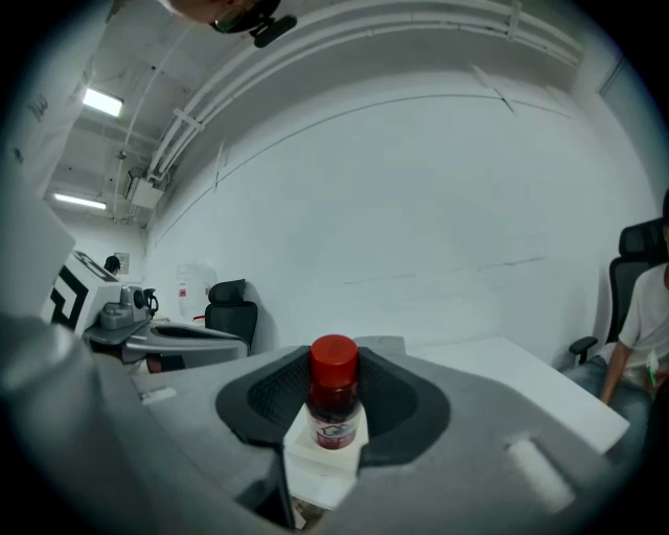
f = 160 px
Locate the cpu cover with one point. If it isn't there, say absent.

absent

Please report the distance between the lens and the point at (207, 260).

Around 121.0 cm.

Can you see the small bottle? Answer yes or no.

Yes.

